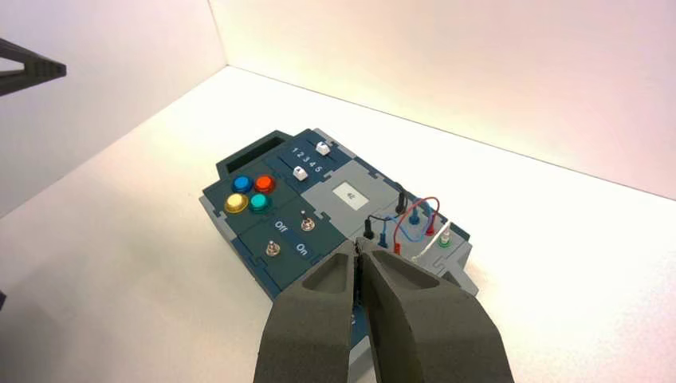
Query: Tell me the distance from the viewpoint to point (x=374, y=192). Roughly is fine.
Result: 0.46 metres.
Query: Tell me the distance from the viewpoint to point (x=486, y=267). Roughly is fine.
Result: 0.47 metres.
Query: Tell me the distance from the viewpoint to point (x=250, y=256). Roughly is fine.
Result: 0.41 metres.
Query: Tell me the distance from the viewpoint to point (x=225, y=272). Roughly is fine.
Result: 0.50 metres.
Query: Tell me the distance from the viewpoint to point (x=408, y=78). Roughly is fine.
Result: 0.64 metres.
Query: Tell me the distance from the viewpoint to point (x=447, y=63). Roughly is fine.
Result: 0.58 metres.
